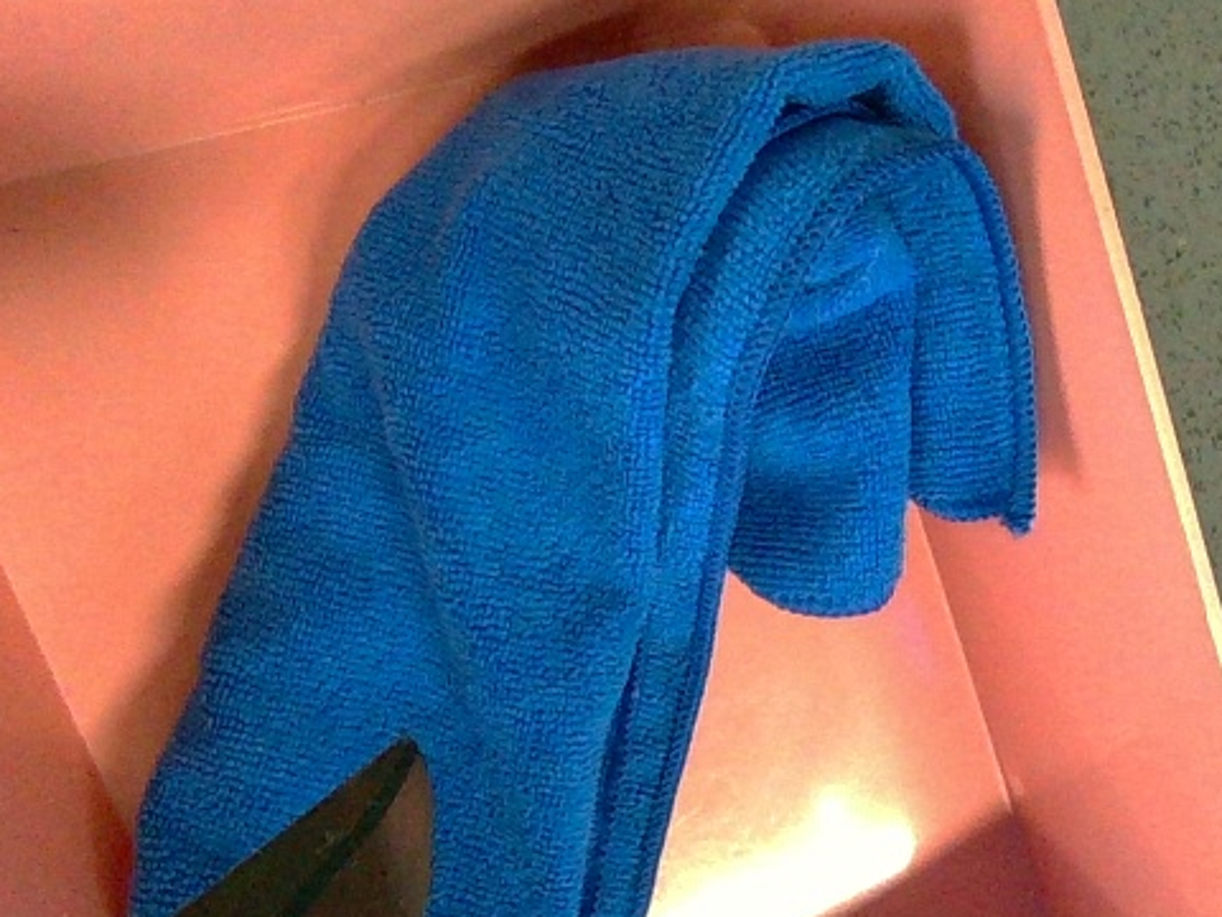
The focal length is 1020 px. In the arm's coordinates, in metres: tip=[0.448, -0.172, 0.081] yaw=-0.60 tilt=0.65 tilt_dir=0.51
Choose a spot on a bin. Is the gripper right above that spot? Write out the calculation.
Bin: pixel (1129, 678)
Going straight down, the gripper lands at: (607, 668)
Error right in the image ≈ 0.117 m
Error up in the image ≈ -0.002 m
Image right, in the arm's axes = (cos(yaw), sin(yaw)) = (cos(-0.60), sin(-0.60)) = (0.825, -0.565)
Image up, in the arm's axes = (-sin(yaw), cos(yaw)) = (0.565, 0.825)
Move = error right × image right + error up × image up = 0.117 × (0.825, -0.565) + (-0.002) × (0.565, 0.825) = (0.095, -0.068) m
New position = tip + move = (0.448, -0.172) + (0.095, -0.068) = (0.543, -0.240) m
Distance to move = √(0.095² + (-0.068)²) = 0.117 m
Lined up (within 0.02 m)? 0.117 ≥ 0.02, so no
